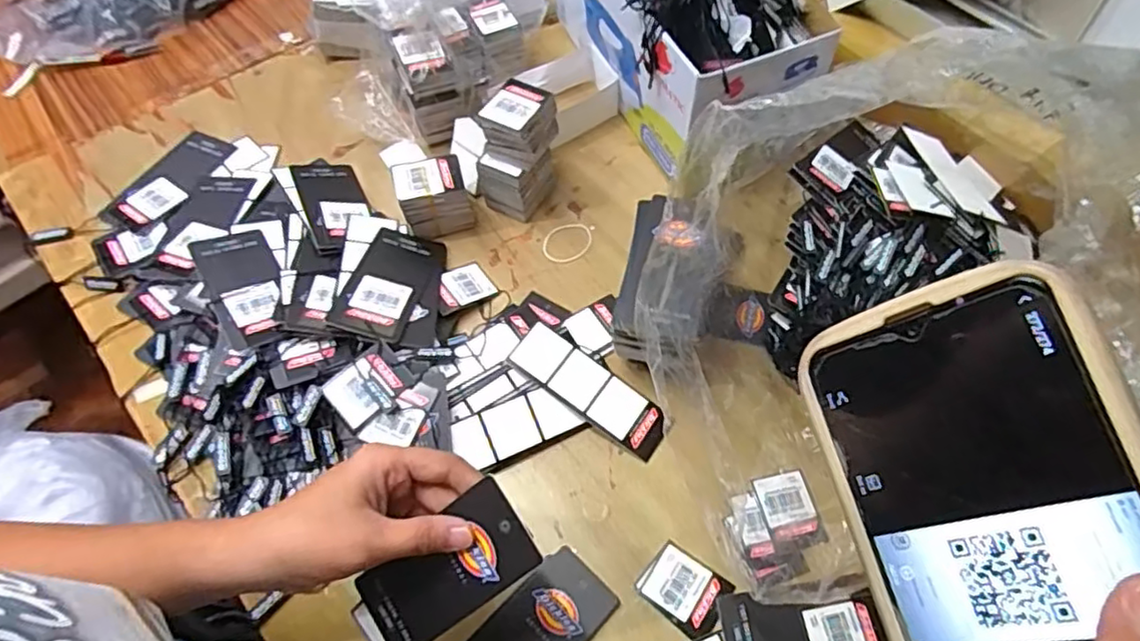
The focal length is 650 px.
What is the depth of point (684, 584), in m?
0.406
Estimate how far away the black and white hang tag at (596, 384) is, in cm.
45.8
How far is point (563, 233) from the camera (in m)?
0.536
